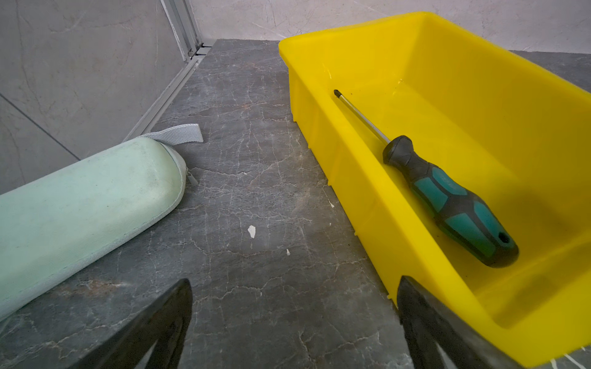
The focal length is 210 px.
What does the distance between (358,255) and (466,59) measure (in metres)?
0.198

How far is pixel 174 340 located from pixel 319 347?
8.6cm

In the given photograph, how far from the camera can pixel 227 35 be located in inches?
15.19

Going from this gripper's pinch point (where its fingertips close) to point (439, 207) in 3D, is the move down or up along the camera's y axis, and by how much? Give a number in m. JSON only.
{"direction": "up", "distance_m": 0.032}

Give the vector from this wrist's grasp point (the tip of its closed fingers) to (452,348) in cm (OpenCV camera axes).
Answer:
(4.6, -0.5, -3.5)

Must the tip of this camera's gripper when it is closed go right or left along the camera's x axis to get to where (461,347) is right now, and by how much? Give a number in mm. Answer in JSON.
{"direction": "right", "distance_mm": 47}

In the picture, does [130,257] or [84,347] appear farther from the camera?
[130,257]

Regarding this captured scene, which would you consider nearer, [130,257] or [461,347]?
[461,347]

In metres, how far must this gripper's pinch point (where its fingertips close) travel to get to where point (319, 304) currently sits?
0.058

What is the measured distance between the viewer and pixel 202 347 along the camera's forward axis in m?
0.130

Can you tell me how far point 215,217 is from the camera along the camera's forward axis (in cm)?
17.9

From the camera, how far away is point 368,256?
0.156 meters

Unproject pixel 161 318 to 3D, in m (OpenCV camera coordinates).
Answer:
(-0.050, 0.049, 0.077)

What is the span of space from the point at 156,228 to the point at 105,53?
0.246 m

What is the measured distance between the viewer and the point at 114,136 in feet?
0.945

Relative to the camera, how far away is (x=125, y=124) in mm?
301

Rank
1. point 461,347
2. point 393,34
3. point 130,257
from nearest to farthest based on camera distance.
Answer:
point 461,347 → point 130,257 → point 393,34

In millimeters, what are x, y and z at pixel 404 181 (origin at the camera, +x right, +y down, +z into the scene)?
(98, 3, 187)

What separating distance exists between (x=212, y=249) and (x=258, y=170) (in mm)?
78

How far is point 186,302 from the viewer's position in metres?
0.093

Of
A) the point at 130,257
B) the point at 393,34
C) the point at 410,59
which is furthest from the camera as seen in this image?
the point at 410,59

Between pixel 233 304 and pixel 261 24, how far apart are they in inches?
15.94

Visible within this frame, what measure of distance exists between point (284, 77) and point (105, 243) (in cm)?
26.5

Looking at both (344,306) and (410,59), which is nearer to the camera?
(344,306)

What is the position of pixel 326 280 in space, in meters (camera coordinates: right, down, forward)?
(0.023, 0.069, 0.149)

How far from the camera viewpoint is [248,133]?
236 millimetres

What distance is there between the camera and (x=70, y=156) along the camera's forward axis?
0.790ft
